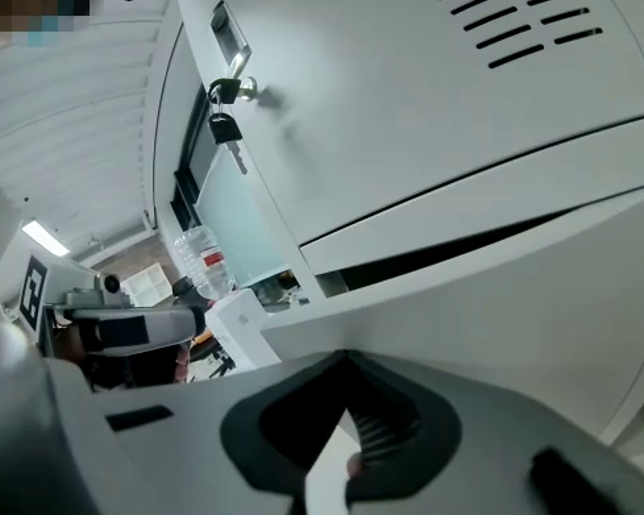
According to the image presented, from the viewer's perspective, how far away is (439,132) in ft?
0.251

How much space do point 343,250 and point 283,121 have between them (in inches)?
4.20

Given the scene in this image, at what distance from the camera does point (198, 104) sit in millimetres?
1511

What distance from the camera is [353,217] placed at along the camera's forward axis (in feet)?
0.430

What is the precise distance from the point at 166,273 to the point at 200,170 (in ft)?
7.650

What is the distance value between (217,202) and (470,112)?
7.399 feet

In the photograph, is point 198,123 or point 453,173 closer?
point 453,173

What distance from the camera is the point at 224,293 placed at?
117.2cm

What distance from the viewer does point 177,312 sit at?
12.4 cm

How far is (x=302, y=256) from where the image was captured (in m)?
0.183

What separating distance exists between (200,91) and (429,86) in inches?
90.29

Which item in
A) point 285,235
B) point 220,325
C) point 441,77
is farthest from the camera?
point 220,325

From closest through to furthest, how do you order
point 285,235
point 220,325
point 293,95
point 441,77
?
point 441,77 → point 293,95 → point 285,235 → point 220,325

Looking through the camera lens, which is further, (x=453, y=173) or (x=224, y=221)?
(x=224, y=221)

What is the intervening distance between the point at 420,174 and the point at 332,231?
0.249 ft

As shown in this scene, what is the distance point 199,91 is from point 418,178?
7.606ft

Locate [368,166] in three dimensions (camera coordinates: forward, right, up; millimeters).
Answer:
(108, 26, 54)

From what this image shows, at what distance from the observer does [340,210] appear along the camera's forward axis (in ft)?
0.442

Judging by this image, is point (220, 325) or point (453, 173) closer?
point (453, 173)

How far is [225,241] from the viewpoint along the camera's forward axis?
2.219 metres

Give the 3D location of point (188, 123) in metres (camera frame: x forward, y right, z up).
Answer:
(1.718, -1.469, 1.415)

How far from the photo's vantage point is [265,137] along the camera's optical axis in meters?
0.147

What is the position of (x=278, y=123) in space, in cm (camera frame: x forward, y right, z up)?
(13.3, -3.5, 10.0)
